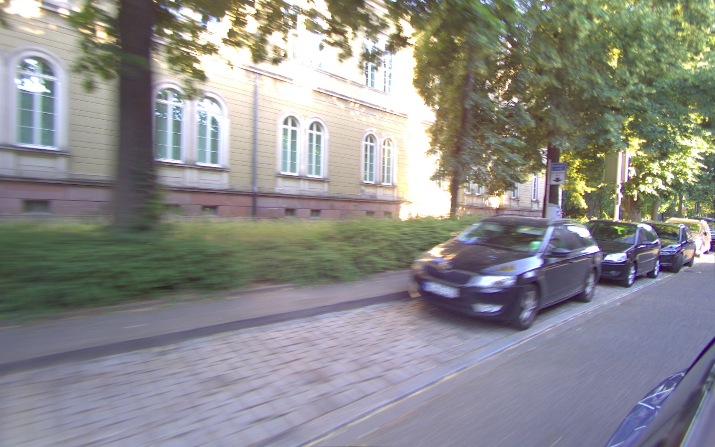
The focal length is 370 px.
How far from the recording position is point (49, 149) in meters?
13.6

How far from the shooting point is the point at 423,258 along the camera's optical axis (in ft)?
18.3

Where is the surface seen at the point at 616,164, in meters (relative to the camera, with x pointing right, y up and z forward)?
(13.35, 2.70, 18.74)

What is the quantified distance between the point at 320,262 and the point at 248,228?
8519 mm

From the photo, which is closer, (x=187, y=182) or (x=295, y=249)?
(x=295, y=249)

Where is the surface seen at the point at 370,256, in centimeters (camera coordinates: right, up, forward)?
(34, -68, 703)

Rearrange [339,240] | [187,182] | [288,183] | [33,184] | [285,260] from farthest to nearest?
[288,183] → [187,182] → [33,184] → [339,240] → [285,260]

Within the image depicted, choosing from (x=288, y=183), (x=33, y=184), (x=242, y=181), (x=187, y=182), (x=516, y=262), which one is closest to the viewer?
(x=516, y=262)

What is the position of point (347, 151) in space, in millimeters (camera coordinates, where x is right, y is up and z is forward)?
(-315, 4147, 23470)

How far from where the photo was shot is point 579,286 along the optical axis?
666 cm

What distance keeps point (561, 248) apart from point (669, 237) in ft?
31.0

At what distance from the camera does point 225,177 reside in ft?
59.7

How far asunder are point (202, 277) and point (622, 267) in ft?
28.6

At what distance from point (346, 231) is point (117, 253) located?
4.36 meters

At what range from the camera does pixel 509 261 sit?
4.91 metres

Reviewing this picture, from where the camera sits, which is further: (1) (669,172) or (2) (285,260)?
(1) (669,172)

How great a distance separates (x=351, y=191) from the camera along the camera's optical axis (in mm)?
23801

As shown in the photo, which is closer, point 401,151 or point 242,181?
point 242,181

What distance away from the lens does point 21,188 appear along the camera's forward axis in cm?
1322

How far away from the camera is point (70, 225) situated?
493cm

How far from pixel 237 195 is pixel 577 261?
51.9 ft

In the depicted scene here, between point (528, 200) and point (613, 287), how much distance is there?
34.7 metres

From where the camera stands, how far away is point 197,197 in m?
17.3
